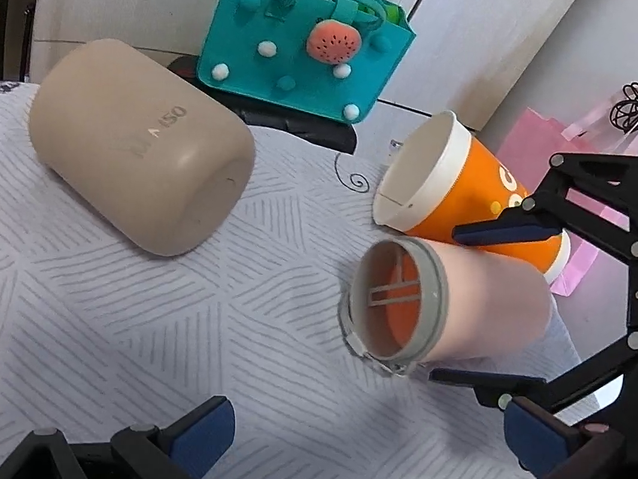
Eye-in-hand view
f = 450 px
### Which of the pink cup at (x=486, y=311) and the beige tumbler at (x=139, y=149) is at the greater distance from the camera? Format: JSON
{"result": "pink cup"}

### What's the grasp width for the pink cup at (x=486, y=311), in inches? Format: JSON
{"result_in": 2.2}

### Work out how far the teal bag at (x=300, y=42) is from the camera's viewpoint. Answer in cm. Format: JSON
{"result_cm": 55.4}

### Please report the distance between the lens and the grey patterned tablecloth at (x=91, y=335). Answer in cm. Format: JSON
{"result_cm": 15.8}

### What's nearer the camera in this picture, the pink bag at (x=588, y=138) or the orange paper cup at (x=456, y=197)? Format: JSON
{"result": "orange paper cup"}

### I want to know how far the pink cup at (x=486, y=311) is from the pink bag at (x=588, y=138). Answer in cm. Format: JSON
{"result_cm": 72.0}

